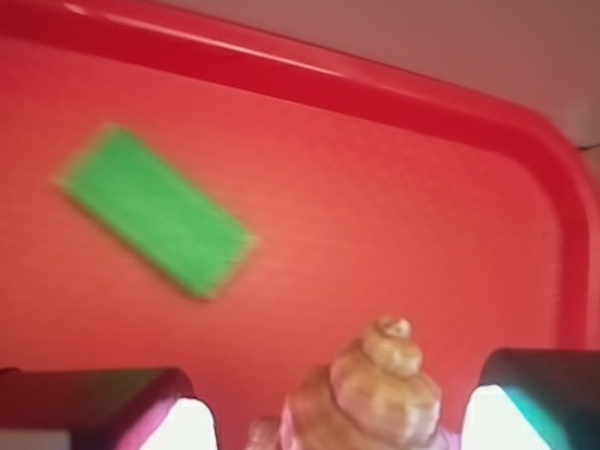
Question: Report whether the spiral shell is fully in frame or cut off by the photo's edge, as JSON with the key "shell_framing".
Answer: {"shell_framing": "cut off"}

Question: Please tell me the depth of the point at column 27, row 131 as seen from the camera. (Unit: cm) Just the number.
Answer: 17.1

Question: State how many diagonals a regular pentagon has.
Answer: A regular pentagon has five diagonals.

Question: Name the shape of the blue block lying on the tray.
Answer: It's green, not blue; rectangular.

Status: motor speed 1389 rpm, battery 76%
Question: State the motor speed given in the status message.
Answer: 1389 rpm

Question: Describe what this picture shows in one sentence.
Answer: A spiral seashell and a blurry green rectangular block sit on a red tray, with parts of a gripper visible at the bottom corners.

